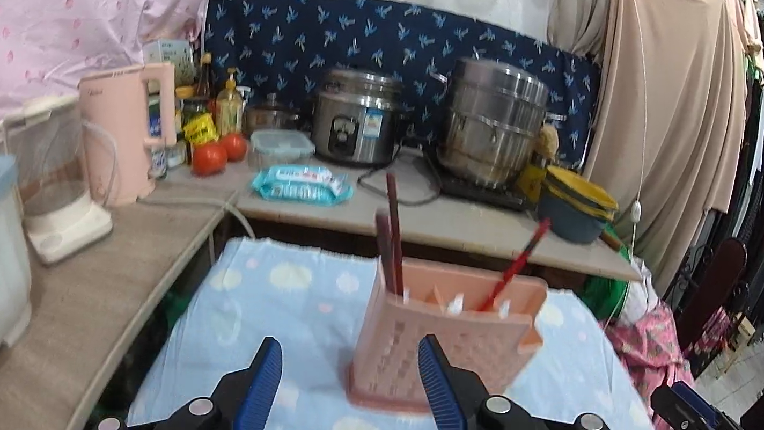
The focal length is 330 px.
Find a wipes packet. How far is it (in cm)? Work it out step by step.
Position in the image: (301, 181)
Edge pixels: (254, 178), (353, 189)
Size in the image = √((353 - 254)² + (189 - 178)²) = 100 px
Physical size ≈ 20.3 cm
Distance = focal length × physical size / size in the image = 330 × 20.3 / 100 = 67.0 cm
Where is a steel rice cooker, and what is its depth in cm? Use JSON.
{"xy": [357, 125], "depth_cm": 78.4}
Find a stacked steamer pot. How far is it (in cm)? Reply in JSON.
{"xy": [496, 122], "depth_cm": 68.0}
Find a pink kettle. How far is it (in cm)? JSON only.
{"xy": [126, 138], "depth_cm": 43.7}
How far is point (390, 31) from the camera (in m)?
0.872
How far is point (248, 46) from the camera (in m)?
0.929
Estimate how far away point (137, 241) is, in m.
0.407
